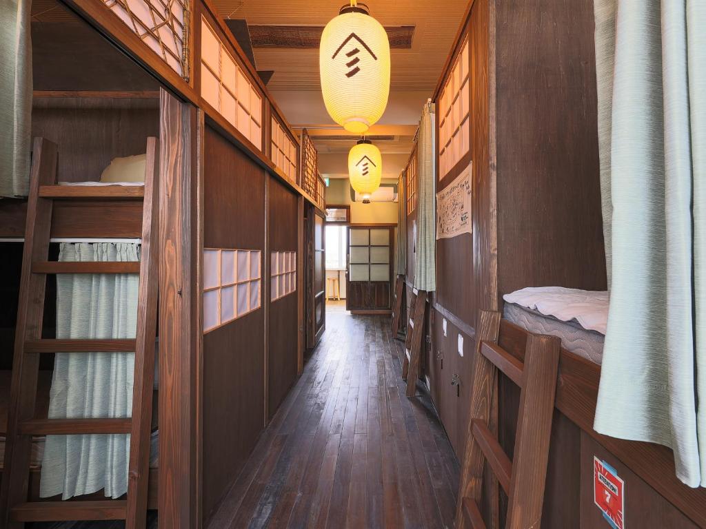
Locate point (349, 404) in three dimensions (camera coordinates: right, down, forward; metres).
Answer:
(-0.03, 1.21, 2.90)

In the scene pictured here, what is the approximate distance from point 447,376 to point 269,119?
231cm

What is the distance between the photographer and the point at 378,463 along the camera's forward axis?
2.07m

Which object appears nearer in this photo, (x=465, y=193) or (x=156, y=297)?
(x=156, y=297)

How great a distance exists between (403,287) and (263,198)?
3856 mm

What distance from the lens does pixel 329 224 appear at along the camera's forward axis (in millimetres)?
7762

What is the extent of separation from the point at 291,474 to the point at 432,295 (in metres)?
1.76

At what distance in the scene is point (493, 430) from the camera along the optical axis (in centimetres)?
132

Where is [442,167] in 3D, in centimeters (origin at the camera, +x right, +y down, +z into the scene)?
(67, -72, 249)

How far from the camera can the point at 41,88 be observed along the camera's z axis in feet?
5.91

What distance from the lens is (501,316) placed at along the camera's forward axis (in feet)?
4.48

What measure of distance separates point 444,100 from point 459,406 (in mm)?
2089

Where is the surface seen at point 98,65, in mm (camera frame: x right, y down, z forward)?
(-1267, -992, 1671)

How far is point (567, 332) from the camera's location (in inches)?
37.4

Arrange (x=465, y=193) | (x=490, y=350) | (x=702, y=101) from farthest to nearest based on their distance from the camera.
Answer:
(x=465, y=193) > (x=490, y=350) > (x=702, y=101)

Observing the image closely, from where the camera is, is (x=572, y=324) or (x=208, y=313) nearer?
(x=572, y=324)

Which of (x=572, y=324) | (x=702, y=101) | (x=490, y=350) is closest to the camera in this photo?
(x=702, y=101)

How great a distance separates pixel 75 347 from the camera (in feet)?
4.57

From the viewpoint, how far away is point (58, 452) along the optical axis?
1438mm

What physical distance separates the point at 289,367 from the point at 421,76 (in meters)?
3.53

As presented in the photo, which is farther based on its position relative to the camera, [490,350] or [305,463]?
[305,463]

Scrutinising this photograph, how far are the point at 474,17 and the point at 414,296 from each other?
107 inches

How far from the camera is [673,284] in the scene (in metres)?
0.46
